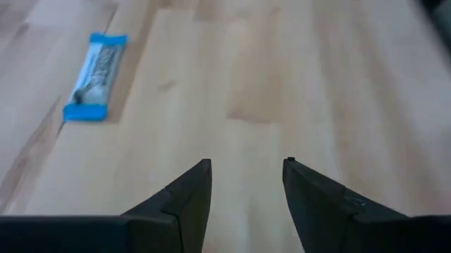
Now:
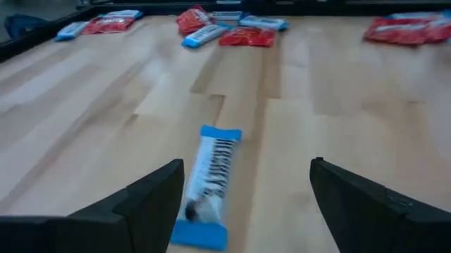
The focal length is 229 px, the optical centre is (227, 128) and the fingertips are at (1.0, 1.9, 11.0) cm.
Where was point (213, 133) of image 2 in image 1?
[101, 40]
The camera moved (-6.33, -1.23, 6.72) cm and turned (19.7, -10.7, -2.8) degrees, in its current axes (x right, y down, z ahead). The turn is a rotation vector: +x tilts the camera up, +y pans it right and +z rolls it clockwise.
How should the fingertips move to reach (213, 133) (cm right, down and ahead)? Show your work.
In image 1: (101, 40)
Lens distortion: small
Corrected for the turn = (101, 40) rotated by (-19.7, 10.7, 2.8) degrees = (160, 122)
Parallax in x = 160 - 213 = -53 px
Pixels from centre = 160 - 227 = -67 px
Depth = (focal length * move right - pixels from centre * move ahead) / parallax = (229 * (-6.33) - (-67) * 6.72) / (-53) = (-1449.57 - (-450.24)) / (-53) = -999.33 / (-53) = 18.9 cm
Right of the camera = (x - centre x) * depth / focal length = (213 - 227) * 18.9 / 229 = -1.2 cm
Down from the camera = (y - centre y) * depth / focal length = (133 - 128) * 18.9 / 229 = 0.4 cm
From the fingertips = (right, down, depth) - fingertips = (-1.2, 0.4, 18.9) - (1.0, 1.9, 11.0) = (-2.2, -1.5, 7.9) cm
Between the fingers? no
